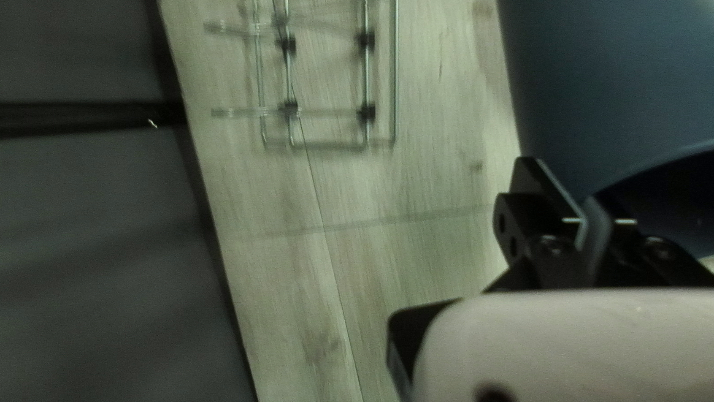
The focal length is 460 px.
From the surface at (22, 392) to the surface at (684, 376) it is 0.500 metres.
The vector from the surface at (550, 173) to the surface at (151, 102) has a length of 0.536 metres.
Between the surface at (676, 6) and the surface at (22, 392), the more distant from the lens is the surface at (22, 392).
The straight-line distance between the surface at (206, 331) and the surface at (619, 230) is 0.548 metres.
